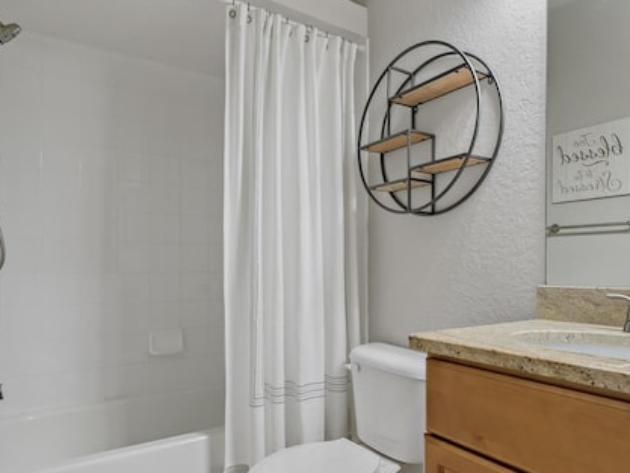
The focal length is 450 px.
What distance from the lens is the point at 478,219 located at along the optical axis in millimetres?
1570

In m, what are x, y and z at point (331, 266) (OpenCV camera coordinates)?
(0.07, 0.13, 1.94)

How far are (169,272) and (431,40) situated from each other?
1.75 m

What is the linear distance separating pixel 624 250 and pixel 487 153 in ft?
1.79

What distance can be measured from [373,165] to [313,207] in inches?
14.1

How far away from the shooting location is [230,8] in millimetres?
1812

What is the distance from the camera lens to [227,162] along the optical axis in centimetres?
177

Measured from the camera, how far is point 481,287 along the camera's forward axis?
155 cm

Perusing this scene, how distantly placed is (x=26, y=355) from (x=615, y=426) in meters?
2.35

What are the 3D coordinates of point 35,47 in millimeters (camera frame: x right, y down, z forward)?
(-1305, -878, 2234)

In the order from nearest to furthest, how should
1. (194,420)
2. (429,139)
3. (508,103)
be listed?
(508,103) < (429,139) < (194,420)

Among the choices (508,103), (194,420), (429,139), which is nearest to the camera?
(508,103)

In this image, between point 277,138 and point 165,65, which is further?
point 165,65

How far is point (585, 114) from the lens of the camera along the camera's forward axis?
1313mm

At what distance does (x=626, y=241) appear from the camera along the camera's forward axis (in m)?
1.19

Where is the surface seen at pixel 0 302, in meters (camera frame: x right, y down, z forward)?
(-1.44, 0.31, 2.11)

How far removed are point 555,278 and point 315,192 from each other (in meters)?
0.99

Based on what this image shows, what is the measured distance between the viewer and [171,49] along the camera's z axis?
7.82 ft

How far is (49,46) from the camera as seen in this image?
2.27 m

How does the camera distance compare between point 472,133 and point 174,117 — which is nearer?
point 472,133

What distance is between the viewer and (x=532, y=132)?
143 centimetres

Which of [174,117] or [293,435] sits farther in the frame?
[174,117]

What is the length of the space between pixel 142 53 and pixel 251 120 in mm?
1007
